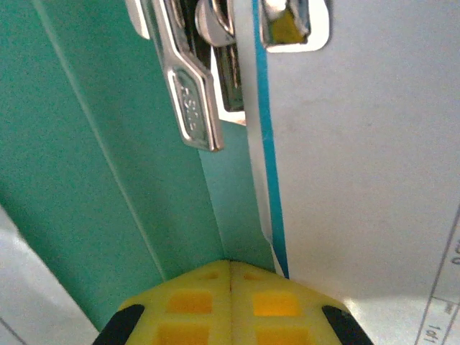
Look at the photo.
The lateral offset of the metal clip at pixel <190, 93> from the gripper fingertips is 0.8 cm left.
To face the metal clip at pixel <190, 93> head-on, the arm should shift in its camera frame up.
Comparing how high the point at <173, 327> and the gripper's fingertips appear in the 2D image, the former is lower.
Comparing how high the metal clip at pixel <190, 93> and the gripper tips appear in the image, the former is higher.
